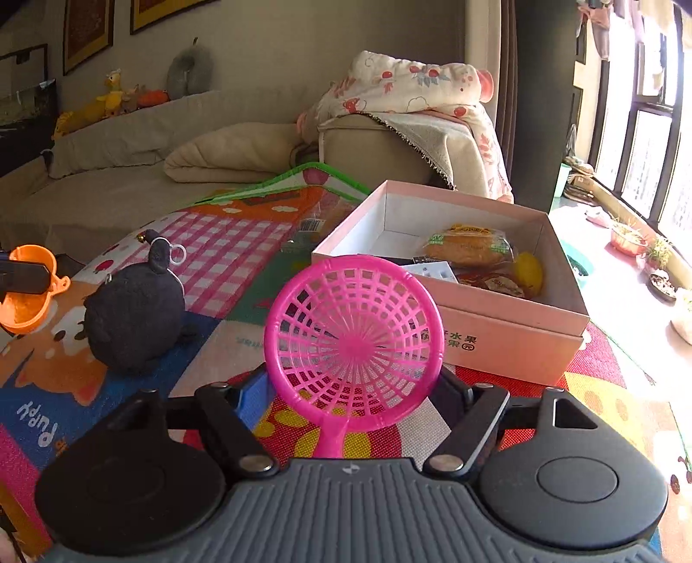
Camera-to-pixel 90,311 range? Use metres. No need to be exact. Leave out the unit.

0.17

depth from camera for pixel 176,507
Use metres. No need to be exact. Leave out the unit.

0.04

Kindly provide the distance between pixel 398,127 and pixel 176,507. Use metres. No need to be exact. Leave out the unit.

0.49

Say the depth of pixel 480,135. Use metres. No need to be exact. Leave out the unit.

0.48

